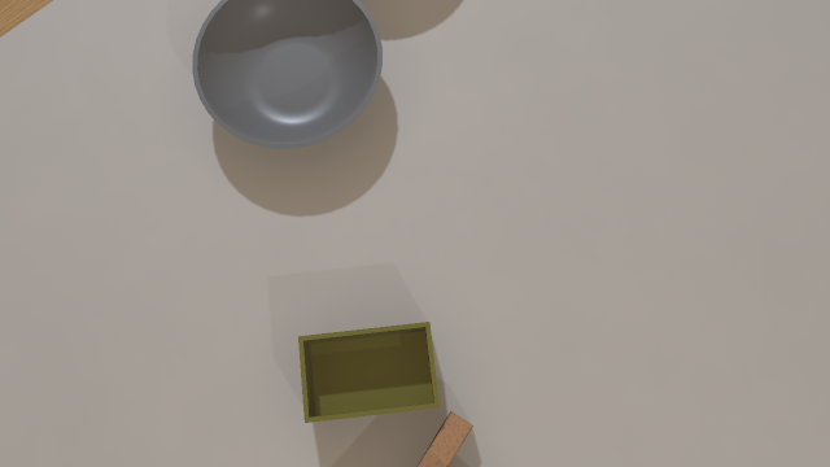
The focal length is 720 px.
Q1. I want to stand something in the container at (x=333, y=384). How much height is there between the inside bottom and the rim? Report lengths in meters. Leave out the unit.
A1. 0.025

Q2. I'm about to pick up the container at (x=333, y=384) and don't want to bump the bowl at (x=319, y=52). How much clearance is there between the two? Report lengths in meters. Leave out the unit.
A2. 0.106

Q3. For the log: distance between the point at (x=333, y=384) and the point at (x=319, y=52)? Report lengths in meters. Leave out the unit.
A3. 0.205

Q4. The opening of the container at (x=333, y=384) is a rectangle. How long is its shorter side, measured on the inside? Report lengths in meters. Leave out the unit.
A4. 0.041

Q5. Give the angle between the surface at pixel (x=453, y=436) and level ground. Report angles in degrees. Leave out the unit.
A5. 0

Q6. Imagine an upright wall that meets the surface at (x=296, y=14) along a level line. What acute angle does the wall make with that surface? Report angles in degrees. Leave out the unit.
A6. 51

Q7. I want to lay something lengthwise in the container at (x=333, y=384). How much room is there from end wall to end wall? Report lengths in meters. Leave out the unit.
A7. 0.067

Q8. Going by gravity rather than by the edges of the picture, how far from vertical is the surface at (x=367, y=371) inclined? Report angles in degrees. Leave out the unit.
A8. 90

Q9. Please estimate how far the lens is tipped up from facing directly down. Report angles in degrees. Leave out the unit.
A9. 13

